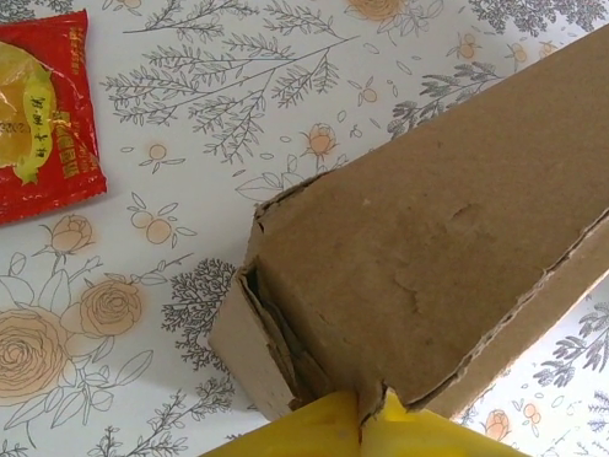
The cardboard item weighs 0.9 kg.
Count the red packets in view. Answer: One
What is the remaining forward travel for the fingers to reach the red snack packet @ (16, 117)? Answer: about 5.9 inches
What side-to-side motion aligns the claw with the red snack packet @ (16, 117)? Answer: 6.2 inches left
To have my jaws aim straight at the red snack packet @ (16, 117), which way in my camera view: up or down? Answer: up
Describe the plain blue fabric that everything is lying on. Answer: The surface isn't plain blue; it is white with a print of peach flowers and grey leaves.
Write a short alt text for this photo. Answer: Cardboard box and packet on floral surface
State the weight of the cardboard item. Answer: 0.9 kg
